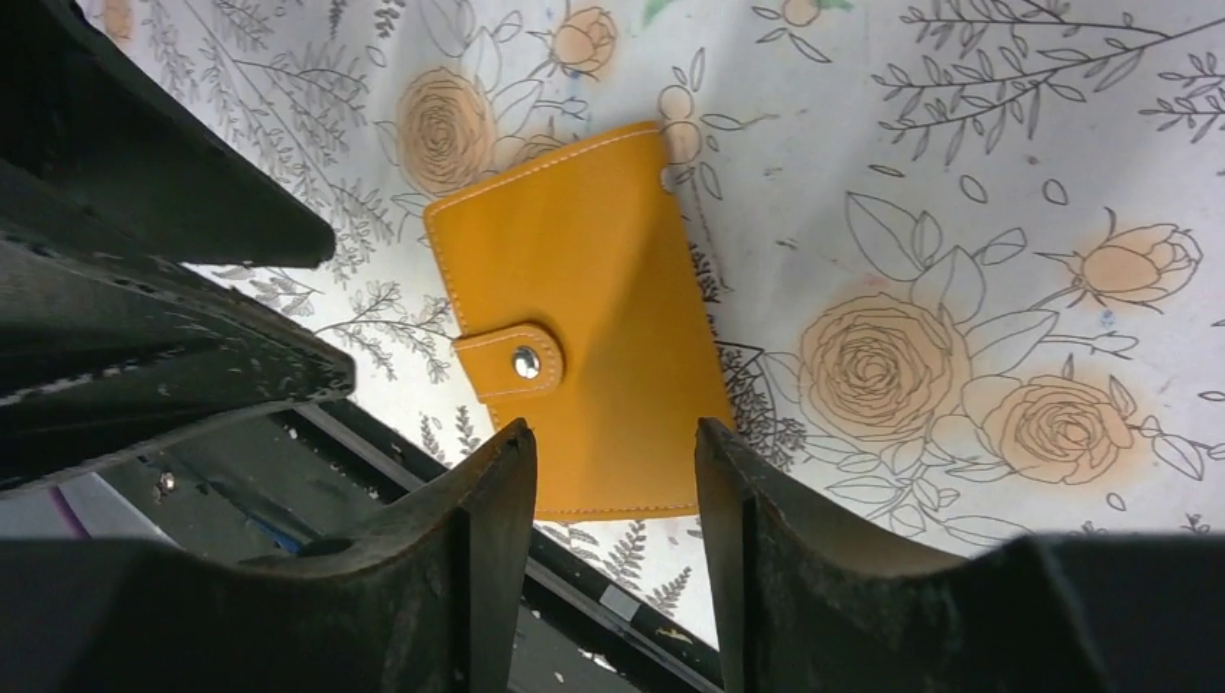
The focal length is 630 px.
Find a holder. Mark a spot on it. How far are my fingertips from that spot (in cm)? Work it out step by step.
Where the fingertips would meet: pixel (615, 430), depth ≈ 14.9 cm
Holder: pixel (592, 332), depth ≈ 17.0 cm
Ahead = object depth − fingertip depth = 17.0 − 14.9 = 2.1 cm
Right of the fingertips ≈ -0.6 cm
Down from the fingertips ≈ -2.4 cm
Distance = √(ahead² + right² + down²) = √(2.1² + (-0.6)² + (-2.4)²) = 3.2 cm
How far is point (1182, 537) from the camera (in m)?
0.034
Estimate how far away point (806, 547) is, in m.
0.071
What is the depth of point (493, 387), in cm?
19.0
